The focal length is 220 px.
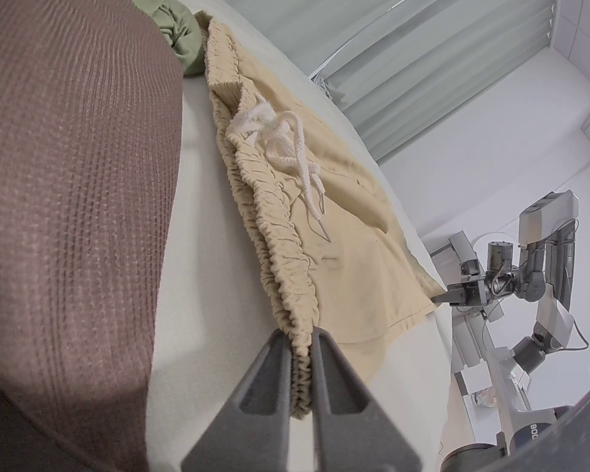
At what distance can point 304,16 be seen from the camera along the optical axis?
31.24 inches

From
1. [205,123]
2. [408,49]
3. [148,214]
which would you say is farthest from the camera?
[408,49]

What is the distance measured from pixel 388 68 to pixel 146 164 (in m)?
1.70

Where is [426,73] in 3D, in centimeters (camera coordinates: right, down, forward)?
(102.7, -122.9, 126.3)

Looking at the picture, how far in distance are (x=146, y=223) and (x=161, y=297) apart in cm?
2.9

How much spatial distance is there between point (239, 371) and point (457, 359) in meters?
2.75

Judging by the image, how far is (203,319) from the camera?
0.09 m

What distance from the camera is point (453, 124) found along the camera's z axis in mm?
1753

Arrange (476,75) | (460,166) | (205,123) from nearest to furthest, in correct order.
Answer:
(205,123)
(476,75)
(460,166)

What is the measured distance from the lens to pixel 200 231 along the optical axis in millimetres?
105

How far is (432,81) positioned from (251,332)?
2.10m

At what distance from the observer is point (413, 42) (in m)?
0.99

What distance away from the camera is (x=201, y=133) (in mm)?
136

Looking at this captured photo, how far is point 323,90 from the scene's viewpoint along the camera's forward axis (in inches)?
49.56

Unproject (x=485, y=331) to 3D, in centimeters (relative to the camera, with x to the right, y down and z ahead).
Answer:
(196.1, 104.5, 176.0)

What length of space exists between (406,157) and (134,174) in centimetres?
245.5

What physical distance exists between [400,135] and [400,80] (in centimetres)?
62.0

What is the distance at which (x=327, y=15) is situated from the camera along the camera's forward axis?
802mm

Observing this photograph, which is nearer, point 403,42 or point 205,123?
point 205,123

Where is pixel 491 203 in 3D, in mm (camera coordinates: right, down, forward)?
(2143, -302, 1890)

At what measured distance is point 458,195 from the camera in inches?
75.76

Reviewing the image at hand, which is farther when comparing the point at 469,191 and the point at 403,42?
the point at 469,191

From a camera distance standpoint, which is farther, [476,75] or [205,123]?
[476,75]
